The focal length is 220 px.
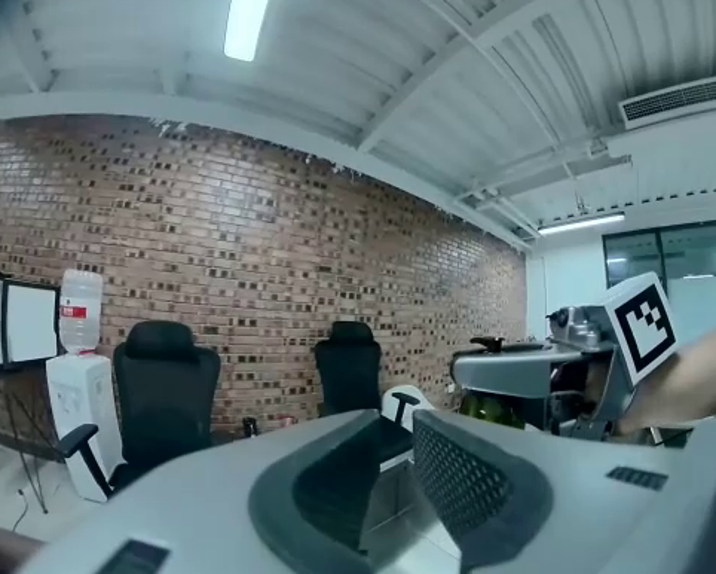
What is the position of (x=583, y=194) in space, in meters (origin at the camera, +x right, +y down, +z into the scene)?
(3.795, -1.697, 2.529)

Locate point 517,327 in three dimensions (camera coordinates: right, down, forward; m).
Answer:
(3.381, 0.880, 3.963)

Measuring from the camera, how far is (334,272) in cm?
235.2

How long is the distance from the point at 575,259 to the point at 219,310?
5.85m

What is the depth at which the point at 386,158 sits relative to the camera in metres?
2.90

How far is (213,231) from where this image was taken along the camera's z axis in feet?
6.16

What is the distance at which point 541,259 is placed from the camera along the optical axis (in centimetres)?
387.4

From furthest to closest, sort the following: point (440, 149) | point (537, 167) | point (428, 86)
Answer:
point (440, 149) → point (537, 167) → point (428, 86)

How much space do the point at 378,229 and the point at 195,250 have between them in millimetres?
1896

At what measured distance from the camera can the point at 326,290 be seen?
7.520ft

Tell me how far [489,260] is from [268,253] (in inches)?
141.93

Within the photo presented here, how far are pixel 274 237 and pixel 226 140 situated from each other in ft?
3.79

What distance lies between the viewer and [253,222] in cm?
203.2

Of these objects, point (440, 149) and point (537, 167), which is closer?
point (537, 167)

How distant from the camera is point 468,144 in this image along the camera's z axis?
8.016 ft

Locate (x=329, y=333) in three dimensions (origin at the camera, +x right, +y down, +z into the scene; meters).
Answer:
(-0.300, 0.474, 2.272)

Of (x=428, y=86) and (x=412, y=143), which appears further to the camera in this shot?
(x=412, y=143)

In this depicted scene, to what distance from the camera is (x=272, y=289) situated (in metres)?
2.06

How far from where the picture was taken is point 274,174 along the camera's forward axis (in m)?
2.15

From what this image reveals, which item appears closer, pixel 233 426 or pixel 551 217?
pixel 233 426

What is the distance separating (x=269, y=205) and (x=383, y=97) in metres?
1.71

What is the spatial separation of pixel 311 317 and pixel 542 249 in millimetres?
4921

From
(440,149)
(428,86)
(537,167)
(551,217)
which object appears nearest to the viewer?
(428,86)
